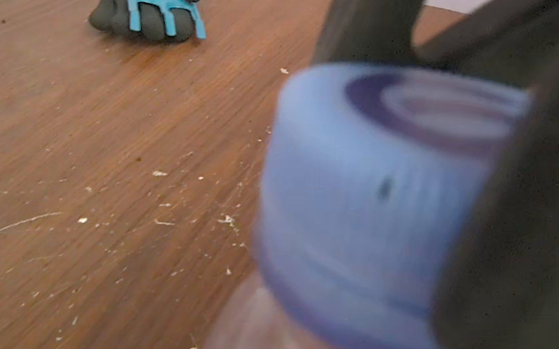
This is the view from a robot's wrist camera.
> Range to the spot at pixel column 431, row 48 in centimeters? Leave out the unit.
6.6
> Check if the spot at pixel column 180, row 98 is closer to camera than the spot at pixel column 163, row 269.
no
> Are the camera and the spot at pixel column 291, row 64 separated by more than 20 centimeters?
yes
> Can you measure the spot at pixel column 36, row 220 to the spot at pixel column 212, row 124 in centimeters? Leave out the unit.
14.0
